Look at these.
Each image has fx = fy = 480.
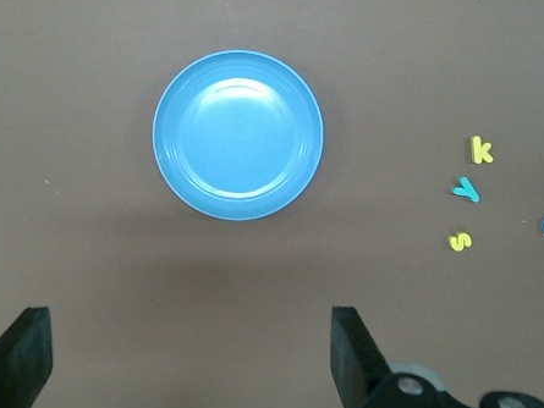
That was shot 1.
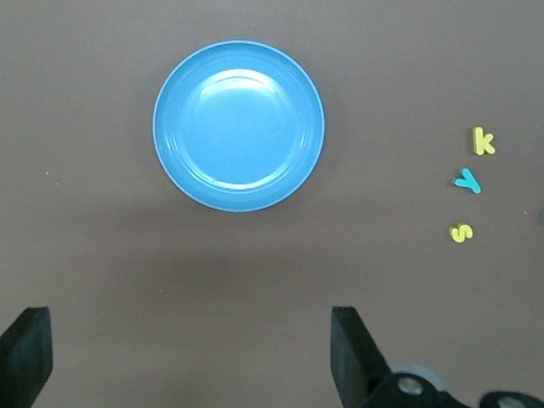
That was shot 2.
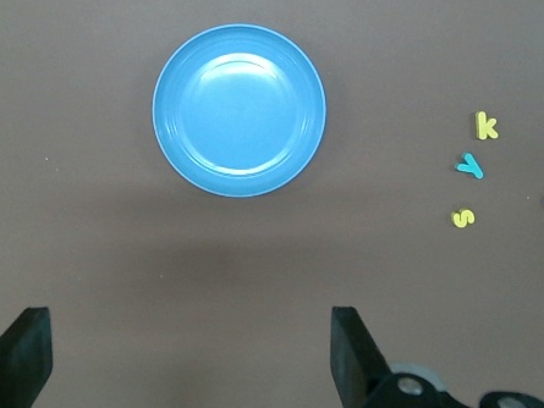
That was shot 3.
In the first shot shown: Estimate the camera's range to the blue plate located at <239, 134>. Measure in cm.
Approximately 56.7 cm.
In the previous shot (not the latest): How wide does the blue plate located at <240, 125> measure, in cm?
Approximately 19.7 cm.
